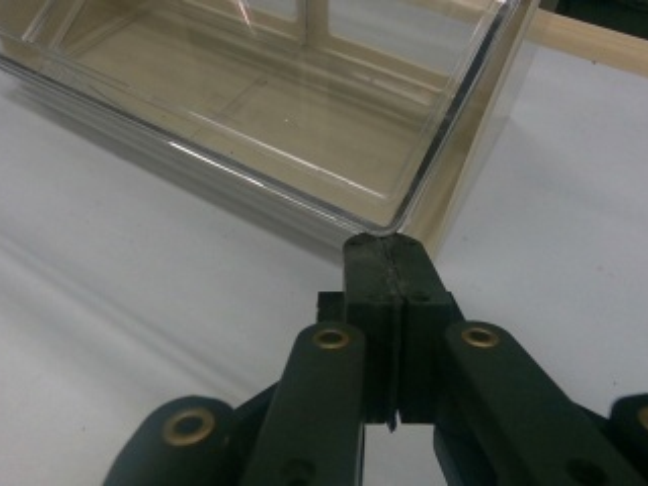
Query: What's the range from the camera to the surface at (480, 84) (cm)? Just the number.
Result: 11.4
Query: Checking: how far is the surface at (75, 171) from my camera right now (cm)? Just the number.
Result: 23.0
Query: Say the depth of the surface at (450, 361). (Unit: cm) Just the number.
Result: 7.0
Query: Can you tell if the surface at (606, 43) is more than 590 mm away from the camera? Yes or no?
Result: no
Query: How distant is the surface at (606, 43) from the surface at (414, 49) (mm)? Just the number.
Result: 176
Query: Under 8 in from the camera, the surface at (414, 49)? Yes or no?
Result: no
